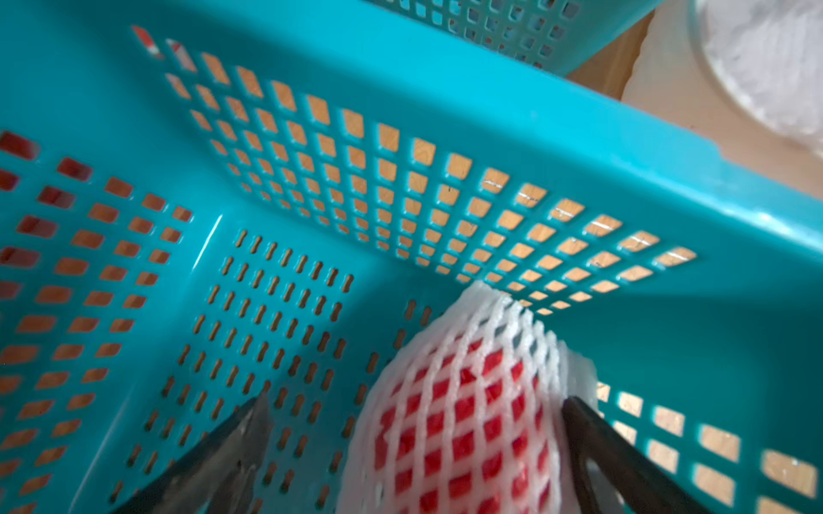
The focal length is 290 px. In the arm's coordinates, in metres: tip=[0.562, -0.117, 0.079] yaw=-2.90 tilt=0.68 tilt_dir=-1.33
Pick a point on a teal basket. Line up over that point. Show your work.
Teal basket: pixel (272, 172)
Spot straight below the gripper: (416, 411)
Error right in the picture ≈ -0.067 m
Error up in the picture ≈ 0.090 m
Picture right, in the arm's axes = (cos(yaw), sin(yaw)) = (cos(-2.90), sin(-2.90)) = (-0.971, -0.239)
Picture up, in the arm's axes = (-sin(yaw), cos(yaw)) = (0.239, -0.971)
Move = error right * picture right + error up * picture up = -0.067 * (-0.971, -0.239) + 0.090 * (0.239, -0.971) = (0.087, -0.071) m
Goal = tip + move = (0.562, -0.117) + (0.087, -0.071) = (0.649, -0.188) m
Distance to move = sqrt(0.087^2 + (-0.071)^2) = 0.112 m
Lined up to begin with (within 0.02 m)? 0.112 >= 0.02, so no
